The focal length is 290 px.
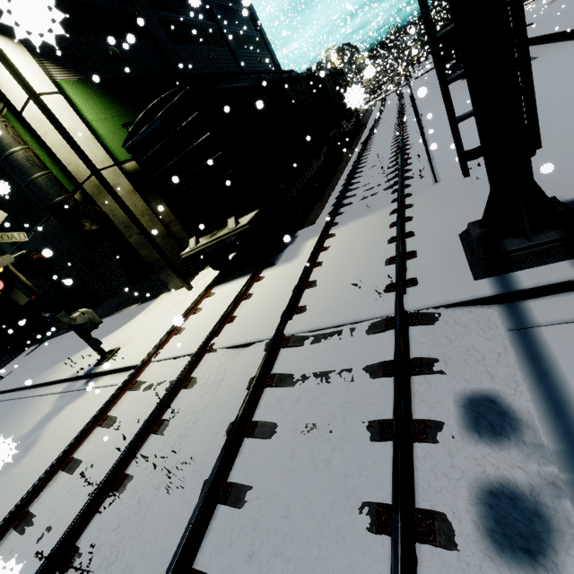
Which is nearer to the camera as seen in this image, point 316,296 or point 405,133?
point 316,296

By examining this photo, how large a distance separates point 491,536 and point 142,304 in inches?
544

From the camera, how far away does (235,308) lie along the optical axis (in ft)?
23.4

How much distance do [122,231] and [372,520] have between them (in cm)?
1174

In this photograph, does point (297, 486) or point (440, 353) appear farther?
point (440, 353)

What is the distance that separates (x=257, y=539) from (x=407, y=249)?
4757 millimetres

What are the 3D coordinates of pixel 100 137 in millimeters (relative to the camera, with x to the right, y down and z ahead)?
(-6728, -5398, 10375)

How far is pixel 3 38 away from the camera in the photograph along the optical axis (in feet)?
27.5

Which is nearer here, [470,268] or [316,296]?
[470,268]

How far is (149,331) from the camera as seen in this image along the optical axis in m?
9.36

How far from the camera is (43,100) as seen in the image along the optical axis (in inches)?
349

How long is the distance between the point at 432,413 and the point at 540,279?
2.06 m

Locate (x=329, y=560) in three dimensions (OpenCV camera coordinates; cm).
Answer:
(34, 219, 230)

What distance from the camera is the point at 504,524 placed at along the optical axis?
2.02m

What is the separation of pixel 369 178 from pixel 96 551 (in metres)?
11.8

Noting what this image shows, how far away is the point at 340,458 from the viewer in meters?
2.90

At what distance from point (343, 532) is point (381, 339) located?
2.17 meters

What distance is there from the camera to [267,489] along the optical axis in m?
3.06

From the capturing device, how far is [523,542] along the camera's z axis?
1.91 m

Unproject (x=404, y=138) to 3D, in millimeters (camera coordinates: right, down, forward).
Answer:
(5375, -6816, 13180)

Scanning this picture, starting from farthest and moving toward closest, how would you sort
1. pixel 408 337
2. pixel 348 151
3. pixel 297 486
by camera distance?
pixel 348 151, pixel 408 337, pixel 297 486

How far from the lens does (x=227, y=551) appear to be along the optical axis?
2.76 meters

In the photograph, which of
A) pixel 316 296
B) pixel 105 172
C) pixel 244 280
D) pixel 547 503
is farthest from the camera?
pixel 105 172
